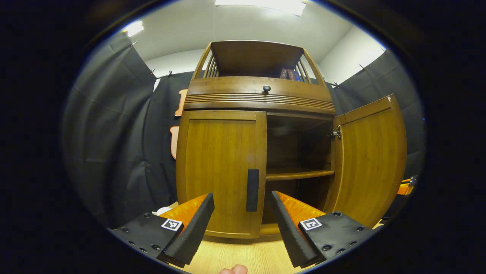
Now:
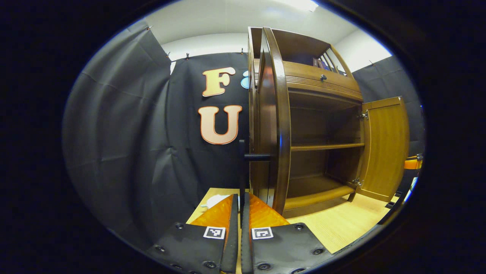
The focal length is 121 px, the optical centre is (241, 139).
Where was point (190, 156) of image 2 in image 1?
[162, 170]
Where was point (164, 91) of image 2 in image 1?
[144, 108]
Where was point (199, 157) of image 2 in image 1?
[170, 172]
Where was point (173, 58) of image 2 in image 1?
[158, 75]
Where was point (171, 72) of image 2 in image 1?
[153, 89]
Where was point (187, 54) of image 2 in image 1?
[170, 72]
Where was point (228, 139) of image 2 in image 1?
hidden
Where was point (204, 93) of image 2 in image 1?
[176, 113]
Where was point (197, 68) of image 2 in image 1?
[175, 87]
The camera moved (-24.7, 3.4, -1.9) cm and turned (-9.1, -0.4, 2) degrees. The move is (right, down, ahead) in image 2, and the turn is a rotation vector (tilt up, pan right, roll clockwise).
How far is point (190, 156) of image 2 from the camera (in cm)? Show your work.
In image 1: (162, 170)
Lens distortion: too large to triangulate
Depth by eye ~ 93.9 cm
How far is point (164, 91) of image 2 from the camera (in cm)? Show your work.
In image 1: (144, 108)
Lens distortion: too large to triangulate
Depth by eye ~ 76.8 cm
